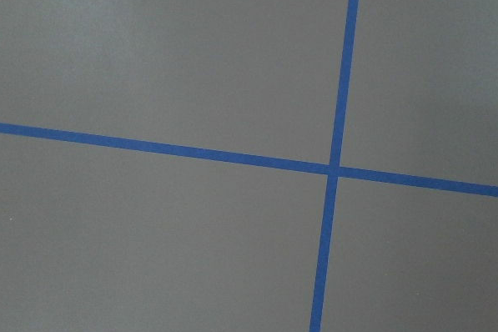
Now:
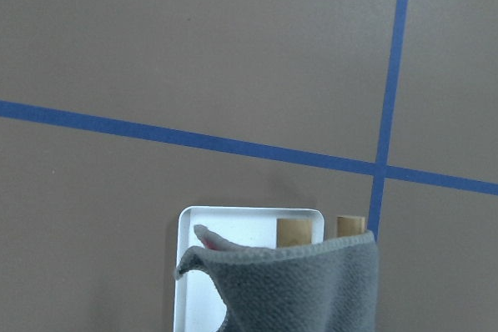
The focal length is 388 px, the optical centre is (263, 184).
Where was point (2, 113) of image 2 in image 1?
[473, 192]
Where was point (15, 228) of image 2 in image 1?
[483, 267]
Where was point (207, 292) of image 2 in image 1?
out of view
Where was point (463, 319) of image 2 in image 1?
out of view
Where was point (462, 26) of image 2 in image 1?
out of view
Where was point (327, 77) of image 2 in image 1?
out of view
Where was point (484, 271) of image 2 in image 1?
out of view
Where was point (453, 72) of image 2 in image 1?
out of view
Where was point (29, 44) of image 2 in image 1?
[486, 147]
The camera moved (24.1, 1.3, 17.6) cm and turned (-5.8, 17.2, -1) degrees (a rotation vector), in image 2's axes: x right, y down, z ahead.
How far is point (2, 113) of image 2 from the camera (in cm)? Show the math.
Same point in image 1: (473, 192)
Lens distortion: small
Without the rotation = (473, 192) rotated by (5.8, -17.2, 1) degrees = (340, 156)
Shift in x = 340 - 2 = 338 px
Pixels from centre = 340 - 263 = 77 px
Depth = (focal length · move right - pixels from centre · move ahead) / shift = (388 · 24.1 - 77 · 17.6) / 338 = (9350.8 - 1355.2) / 338 = 7995.6 / 338 = 23.7 cm
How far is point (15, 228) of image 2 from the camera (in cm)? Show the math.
Same point in image 1: (483, 267)
Lens distortion: small
Without the rotation = (483, 267) rotated by (5.8, -17.2, 1) degrees = (345, 222)
Shift in x = 345 - 15 = 330 px
Pixels from centre = 345 - 263 = 82 px
Depth = (focal length · move right - pixels from centre · move ahead) / shift = (388 · 24.1 - 82 · 17.6) / 330 = (9350.8 - 1443.2) / 330 = 7907.6 / 330 = 24.0 cm
